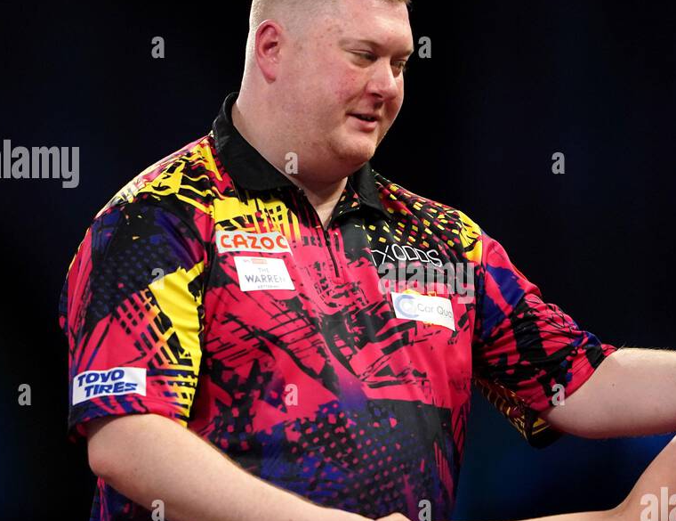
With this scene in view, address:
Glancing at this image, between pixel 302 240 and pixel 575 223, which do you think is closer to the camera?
pixel 302 240

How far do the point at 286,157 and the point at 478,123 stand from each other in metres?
0.68

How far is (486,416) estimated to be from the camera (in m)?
3.67

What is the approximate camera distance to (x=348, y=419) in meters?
2.85

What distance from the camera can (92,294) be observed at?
9.17ft

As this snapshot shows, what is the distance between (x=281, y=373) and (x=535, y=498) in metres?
1.08

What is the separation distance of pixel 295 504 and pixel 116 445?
376mm

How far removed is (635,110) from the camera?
3.42 metres

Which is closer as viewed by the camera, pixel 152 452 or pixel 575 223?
pixel 152 452

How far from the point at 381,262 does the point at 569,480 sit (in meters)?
0.99

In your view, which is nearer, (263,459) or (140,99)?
(263,459)

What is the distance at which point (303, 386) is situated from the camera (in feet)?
9.32

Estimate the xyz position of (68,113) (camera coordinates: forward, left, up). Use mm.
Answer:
(3410, 665, 361)

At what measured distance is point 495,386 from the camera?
3.26 m

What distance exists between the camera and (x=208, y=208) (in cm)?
290

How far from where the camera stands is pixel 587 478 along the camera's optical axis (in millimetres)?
3607

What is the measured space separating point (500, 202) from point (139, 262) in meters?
1.11

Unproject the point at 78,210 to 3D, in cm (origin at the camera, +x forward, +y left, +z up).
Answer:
(353, 66, 13)

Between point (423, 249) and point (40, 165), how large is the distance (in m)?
1.00

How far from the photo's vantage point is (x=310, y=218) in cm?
301

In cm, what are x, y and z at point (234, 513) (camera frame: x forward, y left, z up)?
(266, 20, -50)
